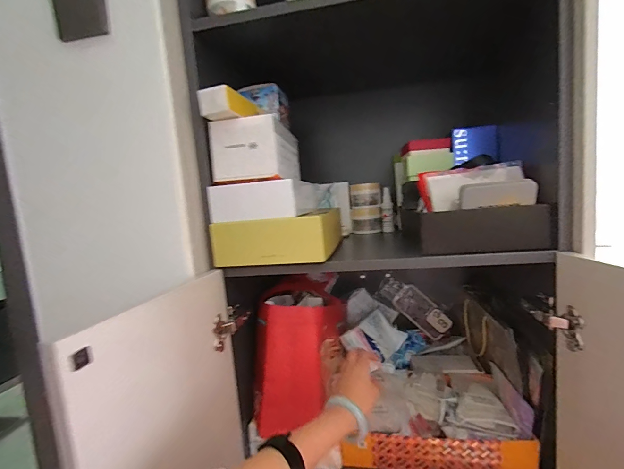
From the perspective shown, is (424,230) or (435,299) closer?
(424,230)

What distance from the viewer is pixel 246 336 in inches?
26.95

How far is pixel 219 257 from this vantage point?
0.546 m

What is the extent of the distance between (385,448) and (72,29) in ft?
3.121

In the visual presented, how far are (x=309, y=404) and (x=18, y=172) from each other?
0.677 meters

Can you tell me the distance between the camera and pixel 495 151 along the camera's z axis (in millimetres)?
660

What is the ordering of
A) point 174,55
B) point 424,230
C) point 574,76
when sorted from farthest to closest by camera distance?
point 424,230 → point 174,55 → point 574,76

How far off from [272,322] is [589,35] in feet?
2.129

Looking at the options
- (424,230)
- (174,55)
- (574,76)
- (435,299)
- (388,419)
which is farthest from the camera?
(435,299)

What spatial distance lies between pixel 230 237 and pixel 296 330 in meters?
0.221

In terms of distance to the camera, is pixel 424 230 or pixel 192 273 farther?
pixel 424 230

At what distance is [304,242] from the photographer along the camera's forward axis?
0.511 m

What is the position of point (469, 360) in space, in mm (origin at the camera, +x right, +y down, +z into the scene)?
(393, 314, 785)

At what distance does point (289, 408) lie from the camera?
1.954 feet

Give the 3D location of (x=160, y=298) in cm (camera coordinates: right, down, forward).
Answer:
(-19.8, 8.3, 41.1)

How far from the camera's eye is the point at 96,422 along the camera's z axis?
32.9 cm

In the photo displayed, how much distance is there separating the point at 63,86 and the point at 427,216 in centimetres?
81.2

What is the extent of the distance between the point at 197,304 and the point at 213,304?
0.050 meters

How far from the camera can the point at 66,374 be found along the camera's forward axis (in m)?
0.300

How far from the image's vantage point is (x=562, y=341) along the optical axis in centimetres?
46.6

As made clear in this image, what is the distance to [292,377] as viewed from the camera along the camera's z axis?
60.3cm

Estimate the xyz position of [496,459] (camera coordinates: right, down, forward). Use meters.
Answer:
(0.325, 0.395, 0.554)

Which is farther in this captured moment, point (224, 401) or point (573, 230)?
point (224, 401)
